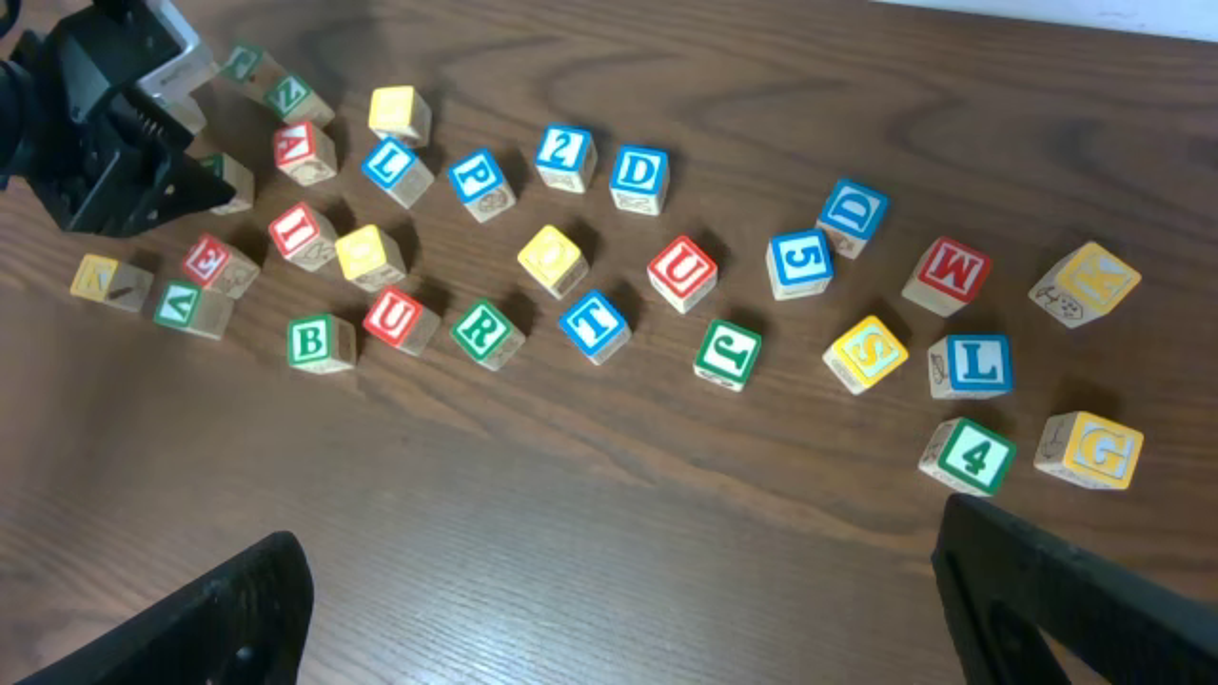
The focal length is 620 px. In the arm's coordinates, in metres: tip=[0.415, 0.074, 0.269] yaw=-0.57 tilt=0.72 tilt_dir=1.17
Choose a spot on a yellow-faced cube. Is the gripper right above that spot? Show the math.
Yellow-faced cube: at (868, 352)
Where the gripper would land: (674, 530)
Error right in the picture ≈ 0.109 m
Error up in the picture ≈ 0.093 m
Picture right, in the arm's axes = (cos(yaw), sin(yaw)) = (cos(-0.57), sin(-0.57)) = (0.842, -0.540)
Picture up, in the arm's axes = (-sin(yaw), cos(yaw)) = (0.540, 0.842)
Move = error right · picture right + error up · picture up = 0.109 · (0.842, -0.540) + 0.093 · (0.540, 0.842) = (0.142, 0.019) m
Target = tip + move = (0.415, 0.074) + (0.142, 0.019) = (0.557, 0.093) m
Distance to move = √(0.142² + 0.019²) = 0.143 m
Lined up (within 0.02 m)? 0.143 ≥ 0.02, so no
